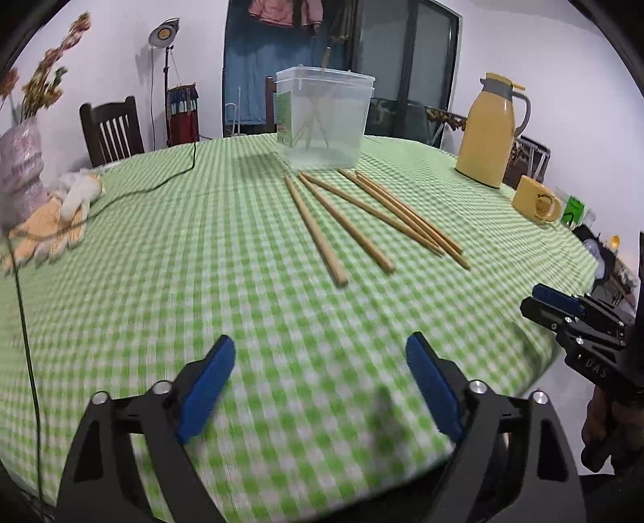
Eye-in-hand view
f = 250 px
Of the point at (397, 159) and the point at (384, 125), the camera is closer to the point at (397, 159).
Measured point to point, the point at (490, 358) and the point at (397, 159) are 20.1 inches apart.
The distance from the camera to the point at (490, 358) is 5.5 inches.
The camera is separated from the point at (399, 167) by 18.5 inches.
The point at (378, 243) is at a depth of 9.3 inches.
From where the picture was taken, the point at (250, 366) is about 5.1 inches away.
